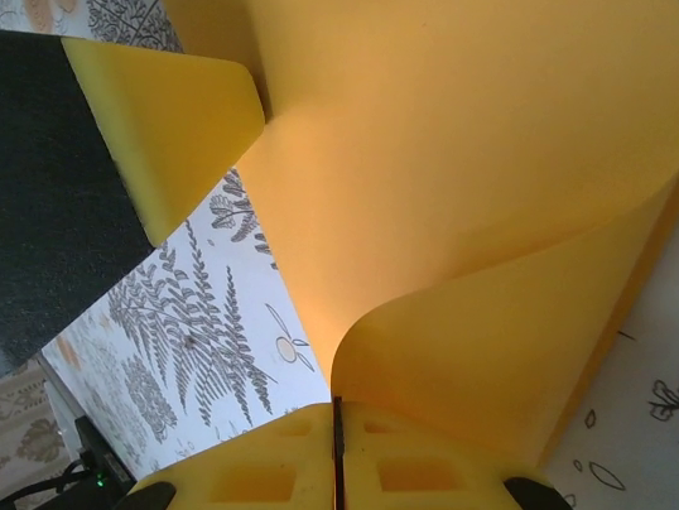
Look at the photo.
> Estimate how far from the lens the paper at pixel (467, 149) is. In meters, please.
roughly 0.08 m
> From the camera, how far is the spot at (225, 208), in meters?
roughly 0.14 m
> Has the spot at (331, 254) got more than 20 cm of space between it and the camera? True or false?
false
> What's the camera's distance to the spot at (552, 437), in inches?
roughly 3 in
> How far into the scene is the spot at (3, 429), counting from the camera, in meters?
roughly 0.62 m
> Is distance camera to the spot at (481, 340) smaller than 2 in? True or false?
false
